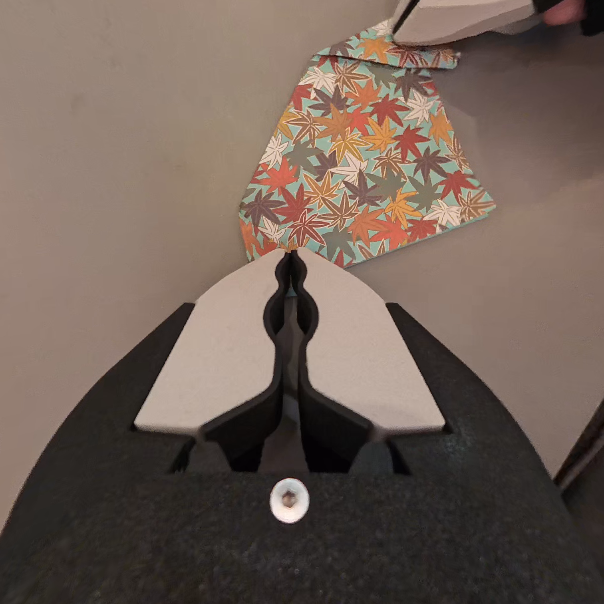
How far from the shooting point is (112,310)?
0.458 ft

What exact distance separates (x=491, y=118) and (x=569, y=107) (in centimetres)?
4.1

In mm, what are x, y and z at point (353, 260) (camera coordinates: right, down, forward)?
(24, -20, 148)

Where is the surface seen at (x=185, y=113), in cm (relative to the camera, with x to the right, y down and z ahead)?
(-5.5, -8.9, 14.2)

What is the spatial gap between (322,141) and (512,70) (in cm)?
10.4

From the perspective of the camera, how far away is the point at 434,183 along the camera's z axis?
151mm

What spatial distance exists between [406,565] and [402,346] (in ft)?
0.149

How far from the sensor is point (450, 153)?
0.152 metres

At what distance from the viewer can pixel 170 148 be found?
0.465 feet

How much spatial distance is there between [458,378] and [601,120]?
0.585 feet

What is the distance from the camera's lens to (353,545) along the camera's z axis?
48 mm

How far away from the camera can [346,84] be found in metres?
0.148

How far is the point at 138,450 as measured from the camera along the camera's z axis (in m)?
0.061

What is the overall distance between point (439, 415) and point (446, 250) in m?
0.104

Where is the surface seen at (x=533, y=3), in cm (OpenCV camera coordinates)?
(8.4, -10.8, 11.0)

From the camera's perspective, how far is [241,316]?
9.1 centimetres

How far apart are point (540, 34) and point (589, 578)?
22.0 cm

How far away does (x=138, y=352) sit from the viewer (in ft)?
0.260
